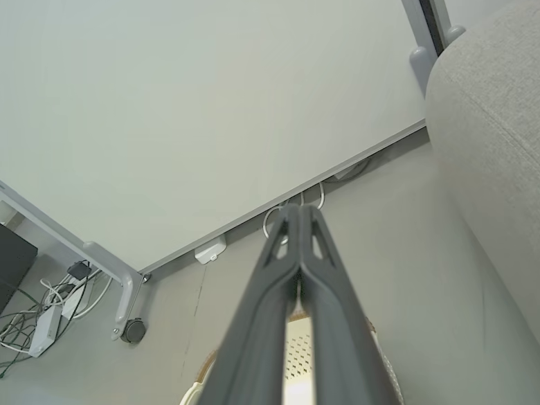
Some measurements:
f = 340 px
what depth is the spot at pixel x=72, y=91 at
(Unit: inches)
roughly 27.8 in
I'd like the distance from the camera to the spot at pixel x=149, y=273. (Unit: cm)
roughly 113.7 cm
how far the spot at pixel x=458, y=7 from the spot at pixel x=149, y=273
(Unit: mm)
roughly 1107 mm
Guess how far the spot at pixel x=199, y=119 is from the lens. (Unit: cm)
roughly 74.7 cm
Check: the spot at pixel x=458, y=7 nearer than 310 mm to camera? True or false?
false
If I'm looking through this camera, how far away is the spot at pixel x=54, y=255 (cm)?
roughly 184.7 cm
